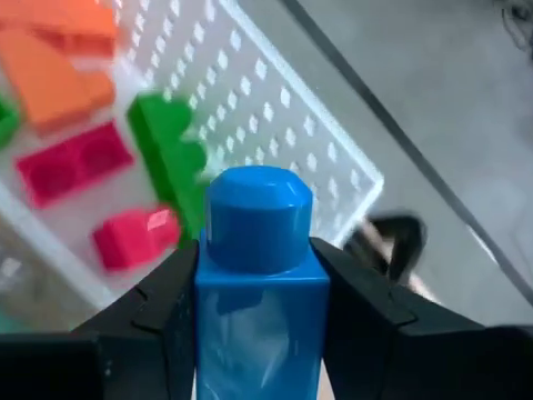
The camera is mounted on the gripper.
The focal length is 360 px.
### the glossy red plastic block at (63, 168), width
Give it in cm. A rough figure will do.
Around 3 centimeters across.

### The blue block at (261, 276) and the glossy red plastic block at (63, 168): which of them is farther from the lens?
My answer is the glossy red plastic block.

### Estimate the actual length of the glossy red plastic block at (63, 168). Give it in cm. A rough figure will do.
Around 6 centimeters long.

